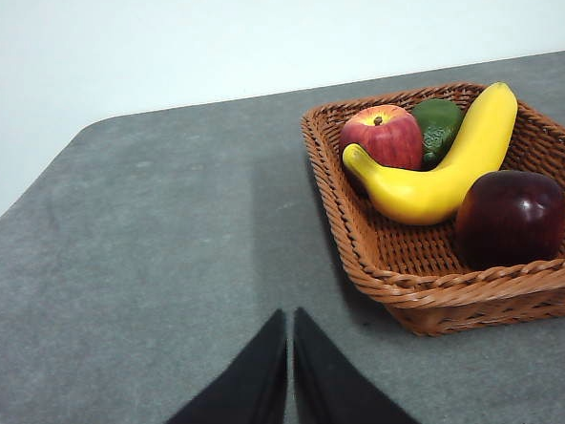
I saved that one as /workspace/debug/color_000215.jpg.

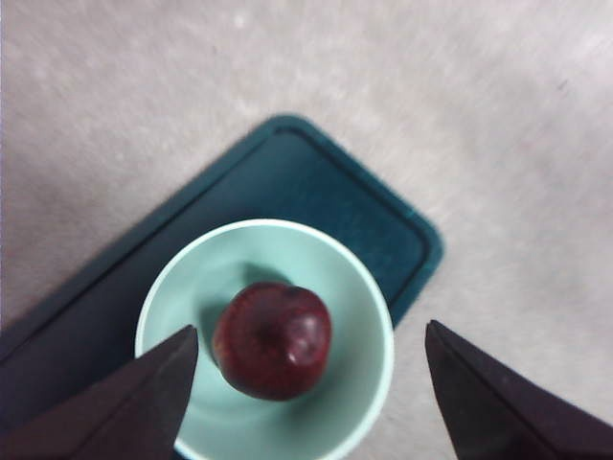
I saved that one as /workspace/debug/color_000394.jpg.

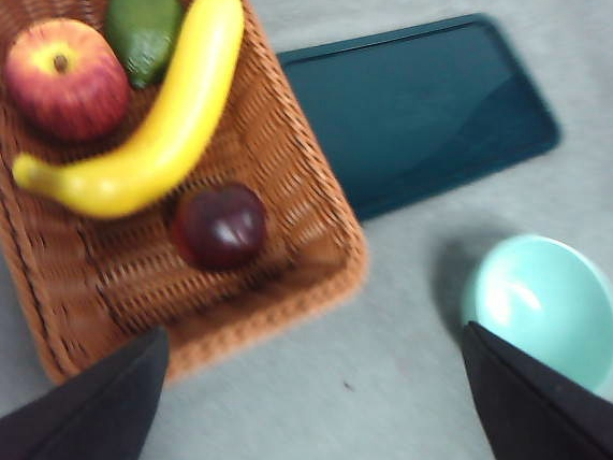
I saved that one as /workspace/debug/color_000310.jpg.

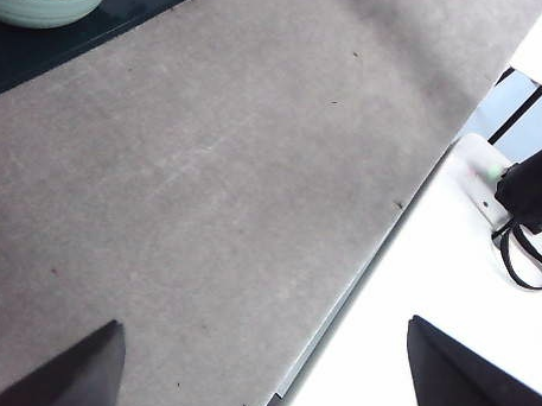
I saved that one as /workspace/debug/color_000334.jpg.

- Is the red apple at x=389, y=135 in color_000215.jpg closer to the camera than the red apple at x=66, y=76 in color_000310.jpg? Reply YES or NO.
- NO
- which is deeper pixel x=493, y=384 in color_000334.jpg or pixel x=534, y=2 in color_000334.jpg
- Pixel x=534, y=2 in color_000334.jpg
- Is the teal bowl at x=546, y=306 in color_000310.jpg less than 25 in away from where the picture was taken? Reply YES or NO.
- YES
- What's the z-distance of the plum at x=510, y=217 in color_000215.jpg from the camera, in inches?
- ~9.7 in
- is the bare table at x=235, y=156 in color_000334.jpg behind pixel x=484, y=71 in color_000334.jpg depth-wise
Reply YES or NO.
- NO
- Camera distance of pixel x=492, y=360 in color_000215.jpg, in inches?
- ~9.4 in
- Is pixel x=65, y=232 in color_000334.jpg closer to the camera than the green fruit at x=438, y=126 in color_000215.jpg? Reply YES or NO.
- YES
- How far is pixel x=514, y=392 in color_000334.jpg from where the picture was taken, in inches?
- ~3.4 in
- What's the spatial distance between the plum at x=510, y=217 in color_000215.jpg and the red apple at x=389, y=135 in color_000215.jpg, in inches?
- ~4.7 in
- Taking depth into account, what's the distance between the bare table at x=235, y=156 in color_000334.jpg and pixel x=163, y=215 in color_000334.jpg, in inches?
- ~3.1 in
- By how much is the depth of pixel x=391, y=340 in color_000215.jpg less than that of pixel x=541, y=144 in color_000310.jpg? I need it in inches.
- 8.2 in
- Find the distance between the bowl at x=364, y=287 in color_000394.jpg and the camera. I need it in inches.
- ~9.4 in
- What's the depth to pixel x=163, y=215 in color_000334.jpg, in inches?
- ~14.1 in
